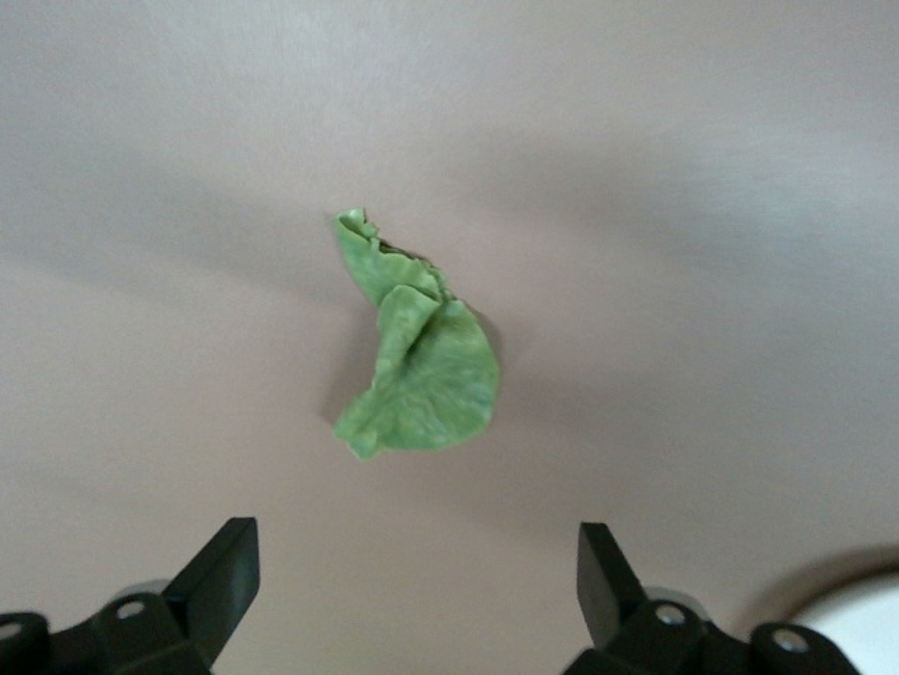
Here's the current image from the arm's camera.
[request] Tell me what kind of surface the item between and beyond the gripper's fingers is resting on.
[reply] It is resting on a plain, pale, smooth surface.
[request] If we only count the gripper's forward direction, how far is the lettuce at (415, 353) from the fingertips?
[reply] 0.137 metres.
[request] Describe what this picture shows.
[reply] A crumpled green leaf that looks like lettuce lies on a pale surface, with two black gripper fingers at the bottom and part of a round white object in the lower right corner.
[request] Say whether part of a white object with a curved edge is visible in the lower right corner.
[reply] Yes, part of a white object with a curved edge is visible there.
[request] pointing at the lettuce at (415, 353): required horizontal and vertical move
[reply] 0.011 metres to the left and 0.045 metres up.
